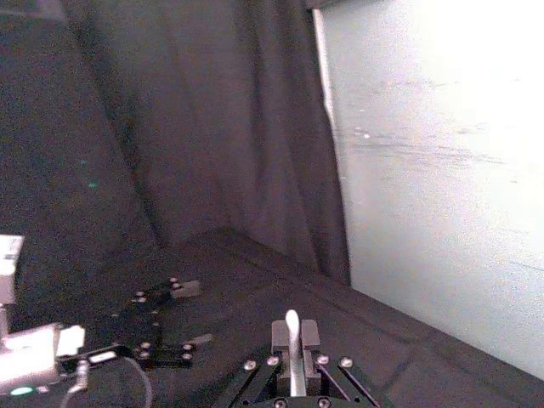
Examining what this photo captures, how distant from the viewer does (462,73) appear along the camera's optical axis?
578 millimetres

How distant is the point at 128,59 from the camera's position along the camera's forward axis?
0.685m

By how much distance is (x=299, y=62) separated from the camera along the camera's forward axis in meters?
0.779

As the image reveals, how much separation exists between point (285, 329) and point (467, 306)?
2.406 ft

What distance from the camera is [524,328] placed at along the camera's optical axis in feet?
2.126

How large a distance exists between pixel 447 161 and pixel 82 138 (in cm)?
73.1

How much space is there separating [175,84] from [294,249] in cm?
52.6

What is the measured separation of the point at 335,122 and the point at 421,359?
596mm

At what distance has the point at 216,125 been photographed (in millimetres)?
801

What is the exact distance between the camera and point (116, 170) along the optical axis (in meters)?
0.730

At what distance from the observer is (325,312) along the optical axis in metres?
0.506

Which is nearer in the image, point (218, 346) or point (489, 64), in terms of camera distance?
point (218, 346)

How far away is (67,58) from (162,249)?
1.486 feet

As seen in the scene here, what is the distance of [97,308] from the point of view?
0.639 m

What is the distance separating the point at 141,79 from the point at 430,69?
579 millimetres

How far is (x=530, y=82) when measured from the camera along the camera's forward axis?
0.509m

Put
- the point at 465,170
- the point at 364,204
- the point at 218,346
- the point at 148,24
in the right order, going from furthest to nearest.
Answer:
1. the point at 364,204
2. the point at 148,24
3. the point at 465,170
4. the point at 218,346

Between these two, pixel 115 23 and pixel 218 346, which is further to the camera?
pixel 115 23

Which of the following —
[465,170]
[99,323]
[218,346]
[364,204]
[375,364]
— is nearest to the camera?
[99,323]

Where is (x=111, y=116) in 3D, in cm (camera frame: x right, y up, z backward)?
(-33.4, 18.3, -69.6)

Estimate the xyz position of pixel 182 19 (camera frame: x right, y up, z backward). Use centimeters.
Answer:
(-18.9, 39.1, -70.3)

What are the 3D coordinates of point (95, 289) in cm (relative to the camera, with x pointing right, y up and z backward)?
(-37.3, -18.1, -70.5)

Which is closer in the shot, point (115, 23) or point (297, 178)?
point (115, 23)
